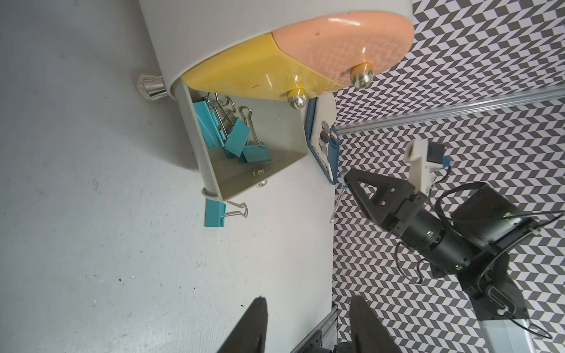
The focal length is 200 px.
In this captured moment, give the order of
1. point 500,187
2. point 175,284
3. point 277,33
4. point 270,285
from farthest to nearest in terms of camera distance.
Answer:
point 500,187 → point 270,285 → point 175,284 → point 277,33

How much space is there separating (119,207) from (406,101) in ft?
2.823

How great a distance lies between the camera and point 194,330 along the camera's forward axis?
257mm

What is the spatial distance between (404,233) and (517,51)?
25.41 inches

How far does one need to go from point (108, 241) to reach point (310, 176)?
1.659ft

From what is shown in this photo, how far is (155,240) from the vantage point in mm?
219

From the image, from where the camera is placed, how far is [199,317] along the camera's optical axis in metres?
0.264

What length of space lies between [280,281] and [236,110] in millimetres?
346

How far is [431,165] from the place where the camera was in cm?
28.5

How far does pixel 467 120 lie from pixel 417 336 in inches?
29.98

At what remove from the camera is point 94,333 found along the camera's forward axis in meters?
0.172

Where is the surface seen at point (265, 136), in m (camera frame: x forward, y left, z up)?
(0.347, 0.051, 0.082)

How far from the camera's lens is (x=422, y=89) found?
679 mm

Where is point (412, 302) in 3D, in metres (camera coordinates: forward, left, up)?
(0.721, -0.425, -0.397)

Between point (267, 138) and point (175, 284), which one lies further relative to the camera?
point (267, 138)

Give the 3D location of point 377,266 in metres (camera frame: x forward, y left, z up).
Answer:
(0.792, -0.327, -0.300)

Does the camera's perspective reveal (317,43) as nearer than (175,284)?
Yes

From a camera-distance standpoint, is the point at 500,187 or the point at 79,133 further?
the point at 500,187

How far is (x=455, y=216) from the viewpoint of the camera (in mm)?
277

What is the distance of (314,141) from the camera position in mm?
622

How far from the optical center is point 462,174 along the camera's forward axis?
724 millimetres

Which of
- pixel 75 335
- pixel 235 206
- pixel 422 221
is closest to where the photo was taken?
pixel 75 335

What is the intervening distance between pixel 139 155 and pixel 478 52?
0.800 m
